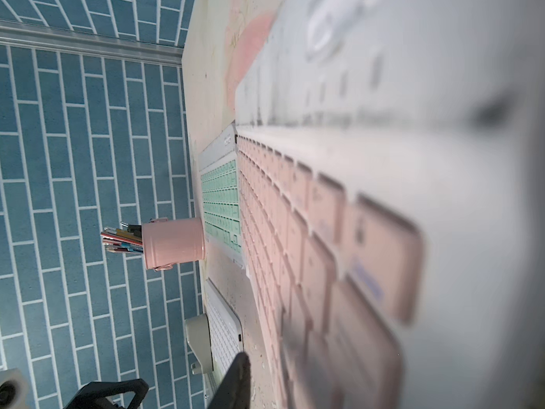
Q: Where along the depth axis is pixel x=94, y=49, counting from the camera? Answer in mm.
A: Roughly 599 mm from the viewpoint.
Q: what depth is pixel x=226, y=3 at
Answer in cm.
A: I'd say 28.1 cm.
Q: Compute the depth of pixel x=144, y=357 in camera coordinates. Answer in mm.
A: Approximately 690 mm.
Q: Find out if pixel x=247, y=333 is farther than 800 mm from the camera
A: no
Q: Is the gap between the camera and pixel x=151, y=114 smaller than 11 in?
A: no
